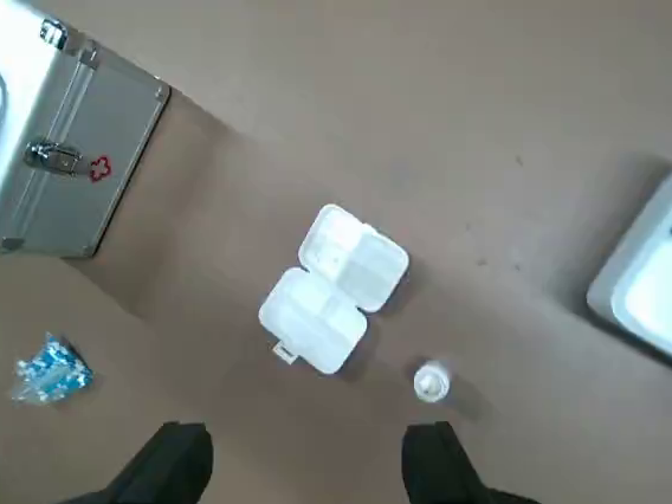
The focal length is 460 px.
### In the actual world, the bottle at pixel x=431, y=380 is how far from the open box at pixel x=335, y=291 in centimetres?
Roughly 13.5cm

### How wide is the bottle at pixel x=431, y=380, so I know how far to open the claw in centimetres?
Roughly 3.4cm

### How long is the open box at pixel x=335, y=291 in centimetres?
Roughly 16.3cm

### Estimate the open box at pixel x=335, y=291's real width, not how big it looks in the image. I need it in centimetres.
Roughly 9.8cm

